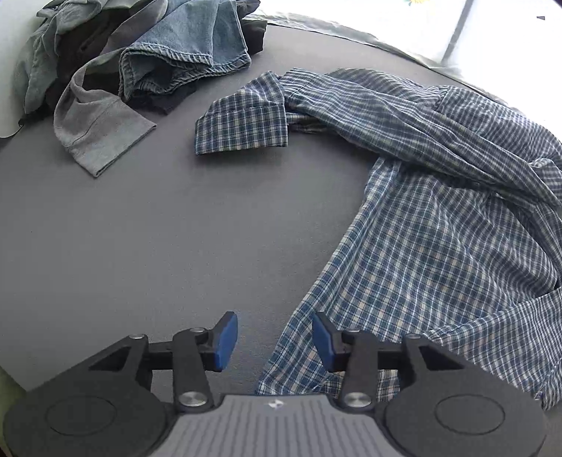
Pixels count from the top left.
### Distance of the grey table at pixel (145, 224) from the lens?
0.230m

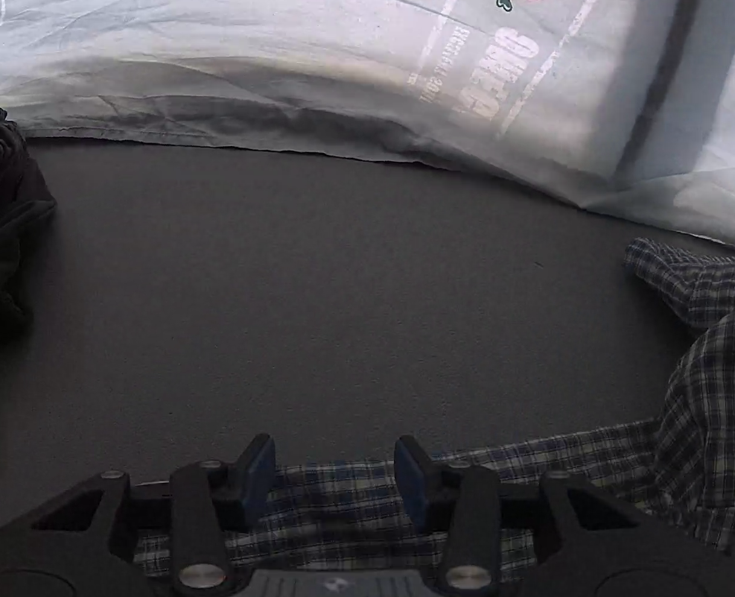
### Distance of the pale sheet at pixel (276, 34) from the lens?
0.298m

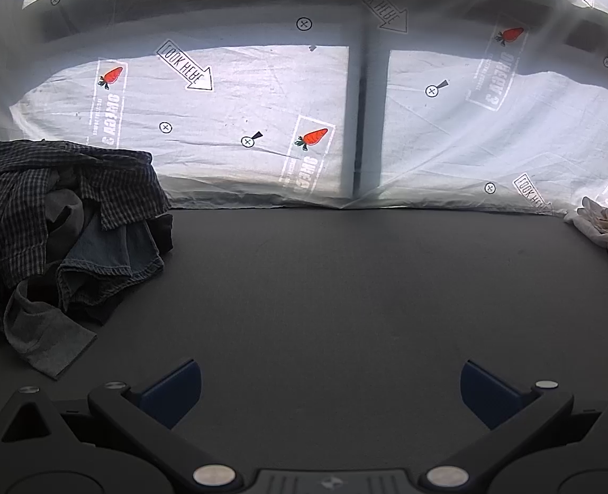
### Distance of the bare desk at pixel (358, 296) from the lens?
0.592m

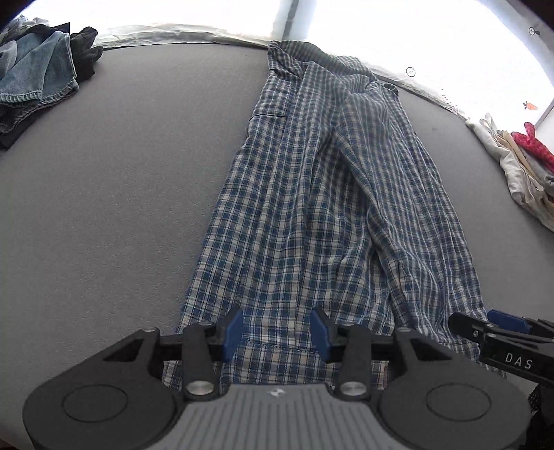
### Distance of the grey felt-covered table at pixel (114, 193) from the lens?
0.200m

